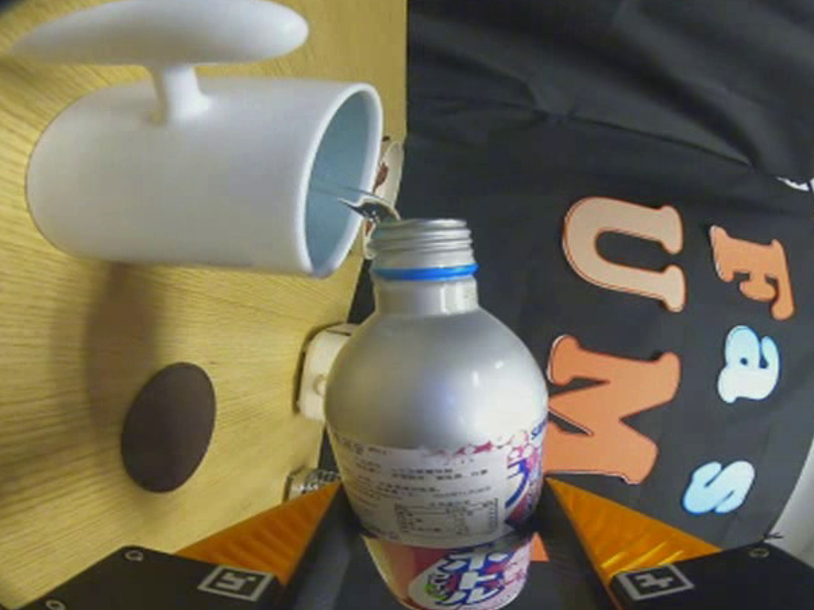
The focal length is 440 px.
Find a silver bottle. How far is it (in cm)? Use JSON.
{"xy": [438, 382], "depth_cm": 10.0}
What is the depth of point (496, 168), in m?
0.826
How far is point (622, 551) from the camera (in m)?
0.089
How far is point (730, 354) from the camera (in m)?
0.817
